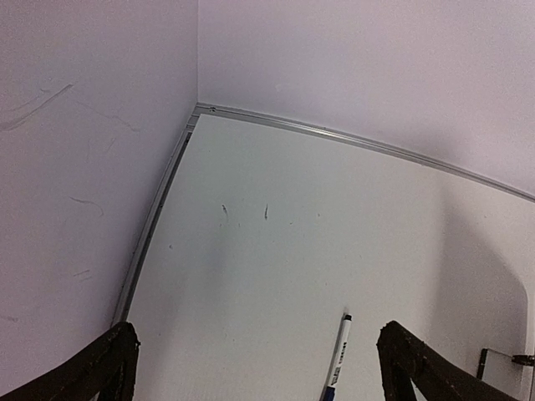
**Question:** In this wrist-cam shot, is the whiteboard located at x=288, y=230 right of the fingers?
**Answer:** yep

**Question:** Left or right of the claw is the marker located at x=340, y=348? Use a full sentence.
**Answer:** With the gripper as reference, the marker located at x=340, y=348 sits to the right.

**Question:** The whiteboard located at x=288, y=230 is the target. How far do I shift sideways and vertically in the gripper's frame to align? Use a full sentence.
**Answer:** Aligning the claw with the whiteboard located at x=288, y=230 in the tool frame takes 4.1 centimetres right and 14.0 centimetres down.

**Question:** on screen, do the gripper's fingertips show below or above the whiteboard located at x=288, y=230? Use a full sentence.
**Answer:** The gripper's fingertips appear below the whiteboard located at x=288, y=230 in the shot.

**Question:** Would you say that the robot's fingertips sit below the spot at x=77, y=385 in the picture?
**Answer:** Nope.

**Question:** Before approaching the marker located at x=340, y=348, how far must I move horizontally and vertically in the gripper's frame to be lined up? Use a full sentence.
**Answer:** To center the marker located at x=340, y=348 on the tool axis, the gripper moves 10.5 centimetres right and 23.6 centimetres down.

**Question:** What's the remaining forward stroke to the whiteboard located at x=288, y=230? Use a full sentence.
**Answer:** Projected onto the approach axis, the distance from the fingertips to the whiteboard located at x=288, y=230 comes to 29.5 centimetres.

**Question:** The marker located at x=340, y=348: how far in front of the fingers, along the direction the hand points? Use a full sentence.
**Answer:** The axial distance from the jaws to the marker located at x=340, y=348 is 14.8 centimetres.

